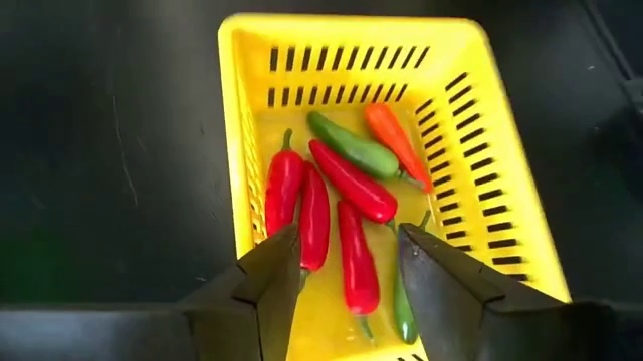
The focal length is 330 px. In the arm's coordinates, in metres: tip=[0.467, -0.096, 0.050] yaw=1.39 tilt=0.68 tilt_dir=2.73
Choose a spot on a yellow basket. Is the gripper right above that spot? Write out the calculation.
Yellow basket: at (327, 64)
Where the gripper would land: (330, 251)
Gap right in the picture ≈ -0.007 m
Gap up in the picture ≈ 0.077 m
Picture right, in the arm's axes = (cos(yaw), sin(yaw)) = (cos(1.39), sin(1.39)) = (0.180, 0.984)
Picture up, in the arm's axes = (-sin(yaw), cos(yaw)) = (-0.984, 0.180)
Move = gap right × picture right + gap up × picture up = -0.007 × (0.180, 0.984) + 0.077 × (-0.984, 0.180) = (-0.077, 0.007) m
Goal = tip + move = (0.467, -0.096) + (-0.077, 0.007) = (0.390, -0.089) m
Distance to move = √((-0.077)² + 0.007²) = 0.077 m
Lined up (within 0.02 m)? 0.077 ≥ 0.02, so no
